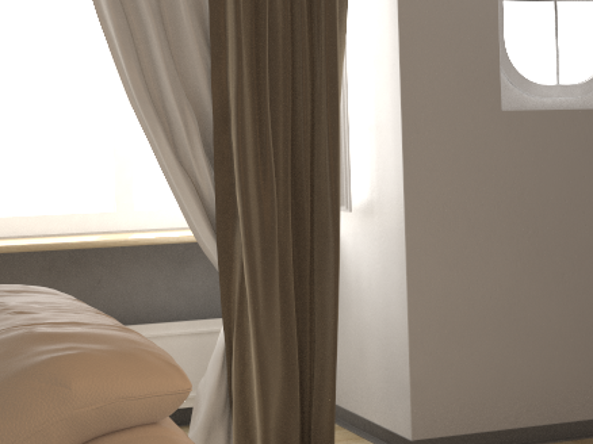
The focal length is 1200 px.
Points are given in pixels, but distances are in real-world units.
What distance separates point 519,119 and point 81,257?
1.81 metres

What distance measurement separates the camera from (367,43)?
4575 millimetres

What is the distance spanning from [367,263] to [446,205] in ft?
1.44

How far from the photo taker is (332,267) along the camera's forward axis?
14.2 feet

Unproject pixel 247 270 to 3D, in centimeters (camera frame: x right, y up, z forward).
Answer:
(-17, -17, 417)

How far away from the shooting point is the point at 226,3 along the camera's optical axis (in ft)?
13.8

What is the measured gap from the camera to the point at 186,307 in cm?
502

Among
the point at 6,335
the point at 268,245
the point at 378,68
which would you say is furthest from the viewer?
the point at 378,68

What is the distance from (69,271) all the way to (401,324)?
1368mm

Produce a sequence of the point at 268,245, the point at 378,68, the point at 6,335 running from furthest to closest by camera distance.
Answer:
the point at 378,68 → the point at 268,245 → the point at 6,335

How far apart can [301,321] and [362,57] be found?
105cm

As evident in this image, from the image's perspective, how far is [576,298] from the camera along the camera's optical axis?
4634 millimetres

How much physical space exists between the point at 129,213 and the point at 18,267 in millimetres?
530

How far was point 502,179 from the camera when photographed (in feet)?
14.8

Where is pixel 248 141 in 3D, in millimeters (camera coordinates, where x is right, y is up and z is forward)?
(-168, 281, 4175)

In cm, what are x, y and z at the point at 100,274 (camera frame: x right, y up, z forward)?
(-80, -21, 488)

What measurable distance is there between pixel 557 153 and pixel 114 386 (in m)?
3.44

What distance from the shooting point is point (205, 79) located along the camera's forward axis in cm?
423

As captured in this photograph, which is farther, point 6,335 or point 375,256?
point 375,256

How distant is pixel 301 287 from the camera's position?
173 inches

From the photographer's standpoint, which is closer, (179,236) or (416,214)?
(416,214)

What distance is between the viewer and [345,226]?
4.86 metres
